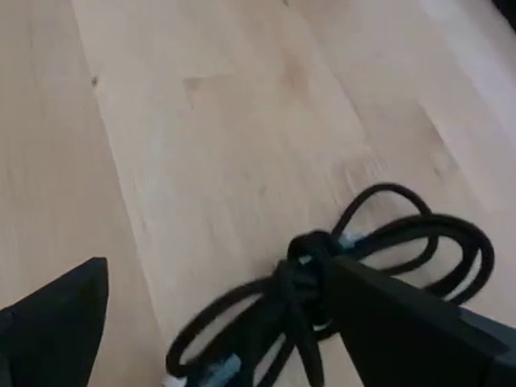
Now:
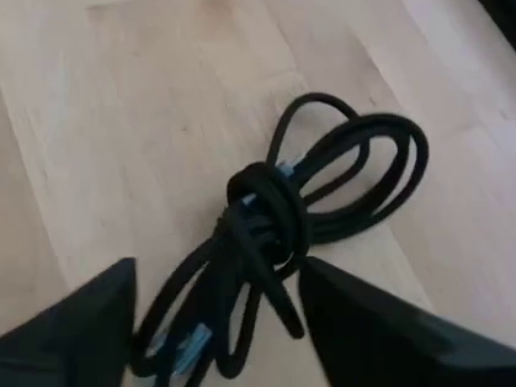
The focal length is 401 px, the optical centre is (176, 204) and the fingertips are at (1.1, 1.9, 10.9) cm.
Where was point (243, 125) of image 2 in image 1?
[315, 189]
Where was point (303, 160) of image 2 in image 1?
[365, 239]
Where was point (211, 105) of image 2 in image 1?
[286, 170]
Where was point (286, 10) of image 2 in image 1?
[358, 86]
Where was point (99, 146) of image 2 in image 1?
[189, 201]
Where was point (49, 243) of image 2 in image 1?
[145, 285]
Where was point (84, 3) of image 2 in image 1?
[182, 75]
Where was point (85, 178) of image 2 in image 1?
[177, 229]
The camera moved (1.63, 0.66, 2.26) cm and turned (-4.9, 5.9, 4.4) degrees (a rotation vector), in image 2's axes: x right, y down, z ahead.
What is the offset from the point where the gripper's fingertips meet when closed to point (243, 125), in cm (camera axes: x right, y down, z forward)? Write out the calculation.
Match in image 1: (315, 189)
Lens distortion: small
With the camera's turn undone = (315, 189) rotated by (4.9, -5.9, -4.4) degrees = (268, 147)
Disparity in x = 268 - 243 = 25 px
Pixels from centre = 268 - 176 = 92 px
Depth = (focal length * move right - pixels from centre * move ahead) / disparity = (401 * 1.63 - 92 * 2.26) / 25 = (653.63 - 207.92) / 25 = 445.71 / 25 = 17.8 cm
Right of the camera = (x - centre x) * depth / focal length = (243 - 176) * 17.8 / 401 = 3.0 cm
Down from the camera = (y - centre y) * depth / focal length = (125 - 204) * 17.8 / 401 = -3.5 cm
From the fingertips = (right, down, depth) - fingertips = (3.0, -3.5, 17.8) - (1.1, 1.9, 10.9) = (1.9, -5.4, 6.9) cm
Would the fingertips close on that exact spot? no
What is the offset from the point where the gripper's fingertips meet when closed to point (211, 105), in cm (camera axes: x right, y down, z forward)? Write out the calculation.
Match in image 1: (286, 170)
Lens distortion: small
With the camera's turn undone = (286, 170) rotated by (4.9, -5.9, -4.4) degrees = (240, 130)
Disparity in x = 240 - 211 = 29 px
Pixels from centre = 240 - 176 = 64 px
Depth = (focal length * move right - pixels from centre * move ahead) / disparity = (401 * 1.63 - 64 * 2.26) / 29 = (653.63 - 144.64) / 29 = 508.99 / 29 = 17.6 cm
Right of the camera = (x - centre x) * depth / focal length = (211 - 176) * 17.6 / 401 = 1.5 cm
Down from the camera = (y - centre y) * depth / focal length = (105 - 204) * 17.6 / 401 = -4.3 cm
From the fingertips = (right, down, depth) - fingertips = (1.5, -4.3, 17.6) - (1.1, 1.9, 10.9) = (0.4, -6.2, 6.7) cm
Would the fingertips close on that exact spot? no
